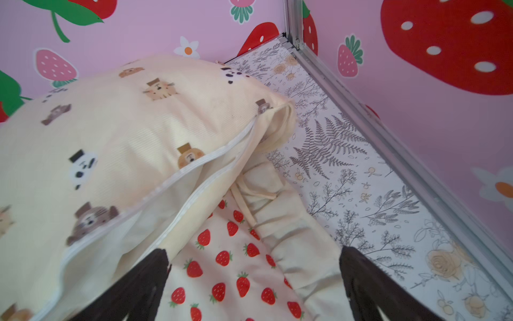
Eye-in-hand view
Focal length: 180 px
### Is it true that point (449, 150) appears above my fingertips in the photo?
yep

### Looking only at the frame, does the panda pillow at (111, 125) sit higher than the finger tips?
yep

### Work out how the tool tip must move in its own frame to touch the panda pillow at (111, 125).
13.8 centimetres left, 3.8 centimetres up and 10.4 centimetres forward

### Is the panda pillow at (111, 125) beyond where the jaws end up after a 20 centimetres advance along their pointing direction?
nope

